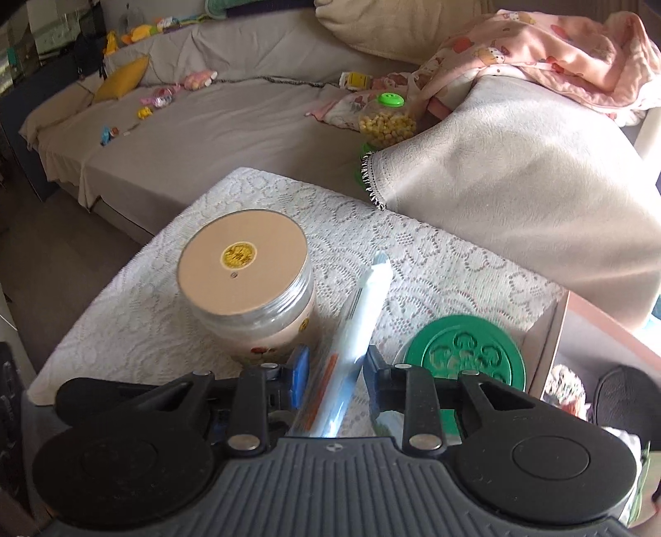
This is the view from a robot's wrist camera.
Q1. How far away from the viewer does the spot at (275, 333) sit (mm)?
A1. Looking through the camera, the spot at (275, 333) is about 157 mm away.

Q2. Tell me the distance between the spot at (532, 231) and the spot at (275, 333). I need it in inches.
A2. A string stretched from the spot at (532, 231) to the spot at (275, 333) would measure 9.1 in.

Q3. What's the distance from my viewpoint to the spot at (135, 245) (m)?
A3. The estimated depth of the spot at (135, 245) from the camera is 1.032 m.

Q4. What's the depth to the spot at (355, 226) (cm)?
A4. The spot at (355, 226) sits 31.0 cm from the camera.

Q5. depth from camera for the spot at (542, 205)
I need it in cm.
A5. Measured from the camera, the spot at (542, 205) is 20.8 cm away.

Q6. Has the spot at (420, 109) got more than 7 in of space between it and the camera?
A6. yes

